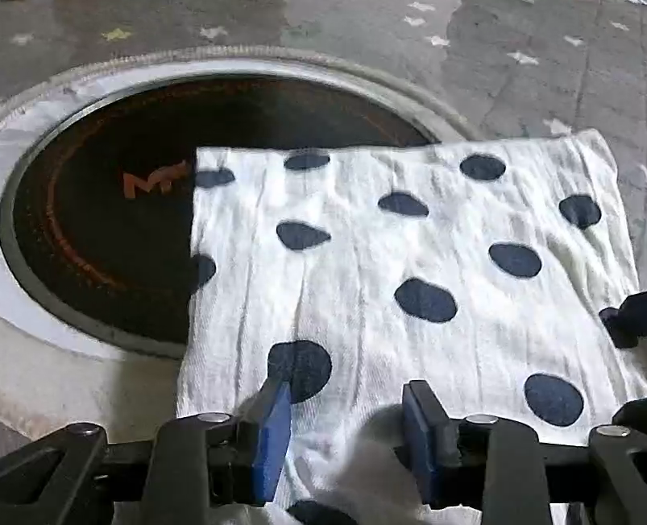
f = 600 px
The surface at 22,487 has a depth from the camera of 80 mm.
The depth of the surface at 192,88 is 358 mm.
From the lens, the surface at 357,211 is about 234 mm away.
In this image, the depth of the surface at 295,270 is roughly 202 mm.
Between the surface at 303,126 and the surface at 76,377, the more distant from the lens is the surface at 303,126.
The camera is separated from the surface at 336,355 by 174 mm.
As the crow flies, the surface at 192,88 to the surface at 22,487 is 315 mm.
